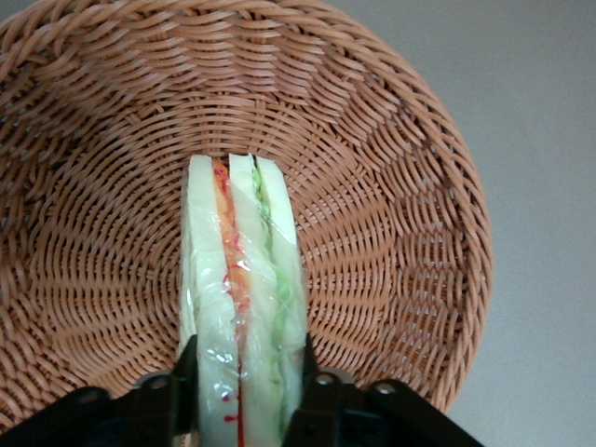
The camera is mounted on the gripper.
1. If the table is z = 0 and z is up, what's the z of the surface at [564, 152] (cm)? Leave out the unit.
0.0
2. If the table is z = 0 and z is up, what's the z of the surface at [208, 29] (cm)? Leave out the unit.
4.3
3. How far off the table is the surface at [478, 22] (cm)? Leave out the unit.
0.0
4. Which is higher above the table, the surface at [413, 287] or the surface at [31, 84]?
surface at [31, 84]
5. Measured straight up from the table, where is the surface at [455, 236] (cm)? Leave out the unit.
4.5
